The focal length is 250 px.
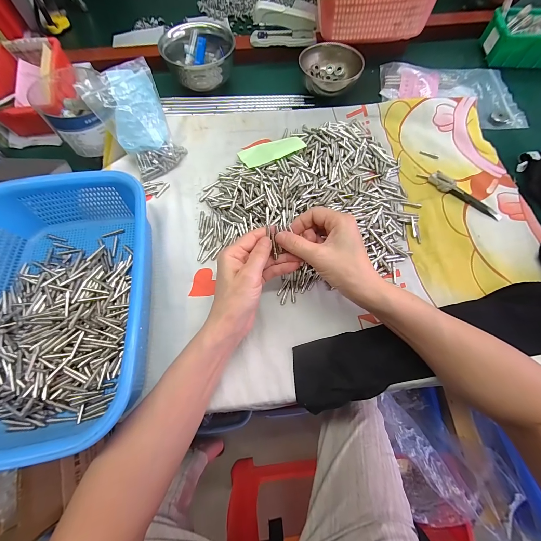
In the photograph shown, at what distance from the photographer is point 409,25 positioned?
1.353ft

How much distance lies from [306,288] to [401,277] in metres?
0.123

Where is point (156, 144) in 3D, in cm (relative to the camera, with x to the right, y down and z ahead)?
(-16.5, -18.1, 36.3)

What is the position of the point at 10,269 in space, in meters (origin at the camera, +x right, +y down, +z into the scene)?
(-0.328, -0.002, 0.317)

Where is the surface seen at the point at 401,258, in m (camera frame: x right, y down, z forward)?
(0.171, -0.016, 0.327)

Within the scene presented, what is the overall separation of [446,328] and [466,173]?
0.281 m

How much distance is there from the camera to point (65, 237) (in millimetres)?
345

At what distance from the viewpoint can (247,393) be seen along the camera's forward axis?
27.1 centimetres

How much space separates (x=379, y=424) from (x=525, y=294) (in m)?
0.358

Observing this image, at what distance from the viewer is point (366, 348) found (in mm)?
283

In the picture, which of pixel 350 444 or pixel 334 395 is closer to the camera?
pixel 334 395

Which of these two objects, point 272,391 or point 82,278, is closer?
point 272,391

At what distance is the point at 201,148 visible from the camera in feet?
1.343

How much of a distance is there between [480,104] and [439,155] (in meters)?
0.151

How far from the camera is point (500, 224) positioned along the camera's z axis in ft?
1.142

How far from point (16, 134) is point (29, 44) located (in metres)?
0.148

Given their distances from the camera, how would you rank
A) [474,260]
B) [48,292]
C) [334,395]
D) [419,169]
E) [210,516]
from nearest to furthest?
[334,395], [48,292], [474,260], [419,169], [210,516]

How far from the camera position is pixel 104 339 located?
0.282 meters

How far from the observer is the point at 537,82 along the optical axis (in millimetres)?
517

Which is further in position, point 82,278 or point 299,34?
point 299,34

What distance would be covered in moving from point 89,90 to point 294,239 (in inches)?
12.15

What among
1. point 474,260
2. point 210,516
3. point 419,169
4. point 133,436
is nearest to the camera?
point 133,436

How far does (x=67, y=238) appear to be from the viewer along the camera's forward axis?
345 mm
